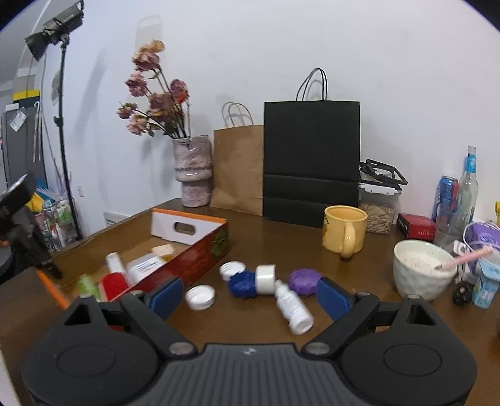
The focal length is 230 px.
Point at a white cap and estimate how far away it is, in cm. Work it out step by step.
Position in the image: (200, 296)
Edge pixels: (186, 302), (215, 292)
Size in pixels = sqrt((215 - 186)**2 + (302 - 292)**2) = 31 px
Real size ~ 4.5 cm
Distance = focal length * real size / size in pixels = 230 * 4.5 / 31 = 33.4 cm
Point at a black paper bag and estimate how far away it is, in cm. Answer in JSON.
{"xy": [311, 140], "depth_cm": 53.4}
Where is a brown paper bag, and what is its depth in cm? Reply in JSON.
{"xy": [238, 150], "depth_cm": 68.7}
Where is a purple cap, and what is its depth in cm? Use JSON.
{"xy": [302, 281], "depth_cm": 34.3}
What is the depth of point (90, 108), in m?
1.09
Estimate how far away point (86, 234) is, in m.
1.62
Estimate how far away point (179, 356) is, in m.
0.05
